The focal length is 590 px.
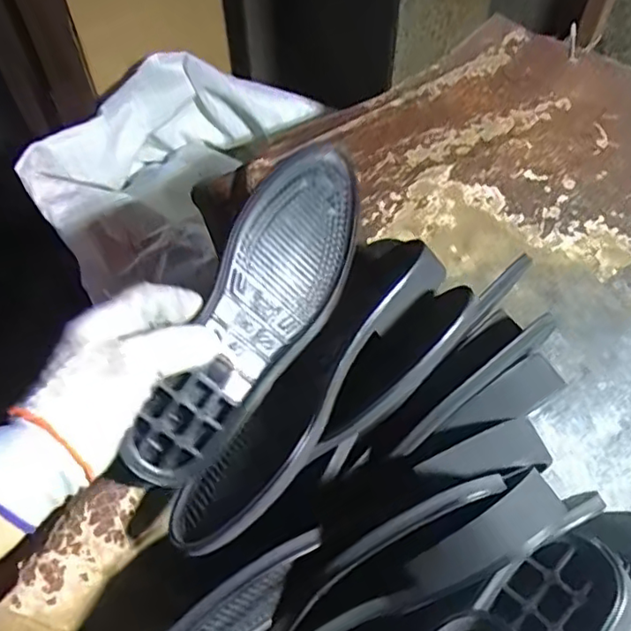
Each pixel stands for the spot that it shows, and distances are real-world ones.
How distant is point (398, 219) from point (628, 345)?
246mm

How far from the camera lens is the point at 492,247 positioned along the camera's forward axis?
58.3 centimetres

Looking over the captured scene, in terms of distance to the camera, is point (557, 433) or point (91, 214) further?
point (91, 214)

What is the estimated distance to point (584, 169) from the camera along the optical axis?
655mm

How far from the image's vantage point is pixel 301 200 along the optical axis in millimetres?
453

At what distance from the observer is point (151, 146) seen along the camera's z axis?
982mm

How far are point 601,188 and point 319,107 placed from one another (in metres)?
0.490

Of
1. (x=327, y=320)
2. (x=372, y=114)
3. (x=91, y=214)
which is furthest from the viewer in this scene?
(x=91, y=214)

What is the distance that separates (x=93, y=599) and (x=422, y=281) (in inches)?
13.10

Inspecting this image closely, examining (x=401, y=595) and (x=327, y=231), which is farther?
(x=327, y=231)

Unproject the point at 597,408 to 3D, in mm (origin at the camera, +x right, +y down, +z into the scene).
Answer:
(230, 76, 480)

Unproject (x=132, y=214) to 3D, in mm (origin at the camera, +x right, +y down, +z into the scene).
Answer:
(-269, -149, 876)

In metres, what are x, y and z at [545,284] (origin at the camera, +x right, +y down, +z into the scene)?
(0.217, -0.029, 0.558)

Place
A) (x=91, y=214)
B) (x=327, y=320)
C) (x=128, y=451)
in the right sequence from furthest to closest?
1. (x=91, y=214)
2. (x=327, y=320)
3. (x=128, y=451)

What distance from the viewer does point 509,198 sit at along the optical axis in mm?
628

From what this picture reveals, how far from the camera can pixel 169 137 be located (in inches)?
38.77

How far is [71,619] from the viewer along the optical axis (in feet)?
1.369

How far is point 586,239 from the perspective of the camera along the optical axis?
590 mm

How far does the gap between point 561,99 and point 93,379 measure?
2.084ft

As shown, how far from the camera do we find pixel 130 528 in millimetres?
451

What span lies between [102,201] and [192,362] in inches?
22.79

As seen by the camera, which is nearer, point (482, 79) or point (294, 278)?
point (294, 278)

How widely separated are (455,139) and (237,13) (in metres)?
0.496
